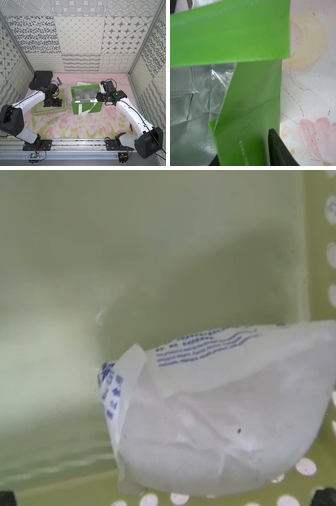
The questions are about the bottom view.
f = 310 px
Length of the ice pack at (222, 416) (longest side)?
=> ~0.086m
distance camera the ice pack at (222, 416)
=> ~0.117m
Could you tell me the width of the ice pack at (222, 416)?
=> ~0.061m
